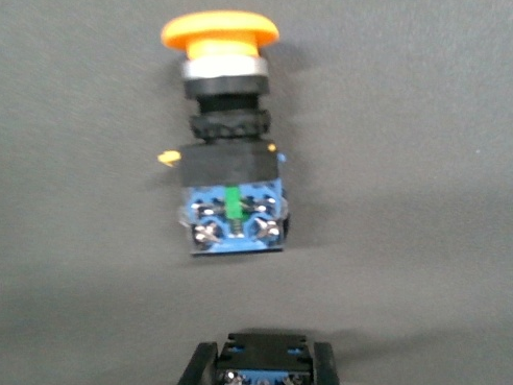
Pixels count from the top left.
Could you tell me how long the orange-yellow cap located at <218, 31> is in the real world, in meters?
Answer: close to 0.037 m
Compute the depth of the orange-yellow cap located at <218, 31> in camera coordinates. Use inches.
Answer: Somewhere near 4.9 in.
